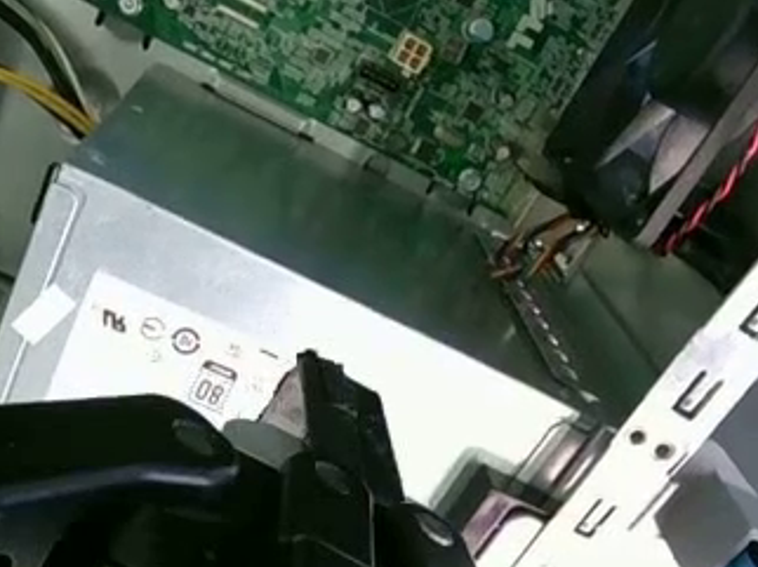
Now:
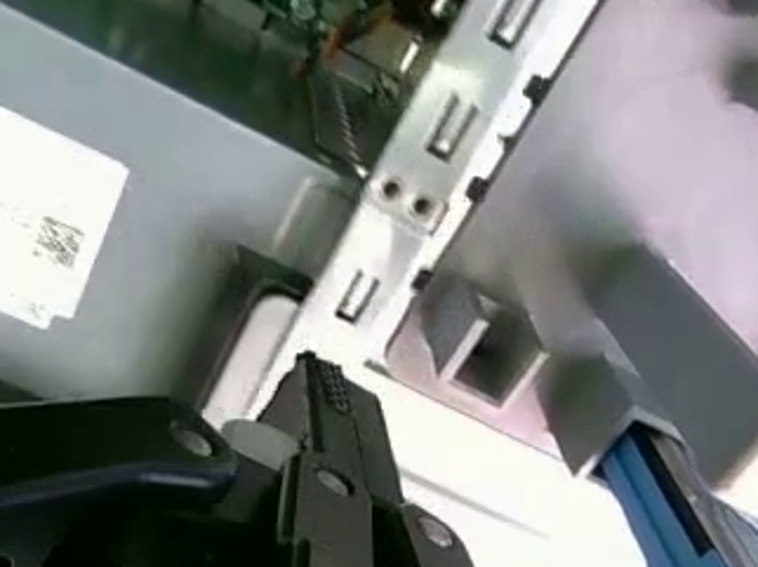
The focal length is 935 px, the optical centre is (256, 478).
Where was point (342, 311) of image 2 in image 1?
[580, 529]
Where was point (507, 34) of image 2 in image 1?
[756, 327]
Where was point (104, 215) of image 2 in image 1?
hidden
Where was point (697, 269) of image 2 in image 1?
out of view
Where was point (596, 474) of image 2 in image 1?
out of view
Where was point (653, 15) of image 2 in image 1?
out of view
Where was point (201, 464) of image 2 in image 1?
on the gripper
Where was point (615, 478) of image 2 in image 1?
out of view
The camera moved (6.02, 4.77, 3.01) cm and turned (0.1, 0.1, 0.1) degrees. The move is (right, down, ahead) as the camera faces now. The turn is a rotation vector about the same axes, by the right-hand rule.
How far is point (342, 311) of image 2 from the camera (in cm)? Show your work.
Match in image 1: (580, 529)
Lens distortion: small
Corrected for the turn = (580, 529) rotated by (-0.1, -0.1, -0.1) degrees = (578, 530)
Shift in x = 578 - 342 = 236 px
Pixels from centre = 578 - 256 = 322 px
Depth = (focal length × move right - pixels from centre × move ahead) / shift = (935 × 6.02 - 322 × 3.01) / 236 = (5628.7 - 969.22) / 236 = 4659.48 / 236 = 19.7 cm
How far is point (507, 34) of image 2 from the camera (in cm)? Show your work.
Match in image 1: (756, 327)
Lens distortion: small
Corrected for the turn = (756, 327) rotated by (-0.1, -0.1, -0.1) degrees = (754, 328)
Shift in y = 328 - 34 = 294 px
Pixels from centre = 328 - 478 = -150 px
Depth = (focal length × move down - pixels from centre × move ahead) / shift = (935 × 4.77 - (-150) × 3.01) / 294 = (4459.95 - (-451.5)) / 294 = 4911.45 / 294 = 16.7 cm
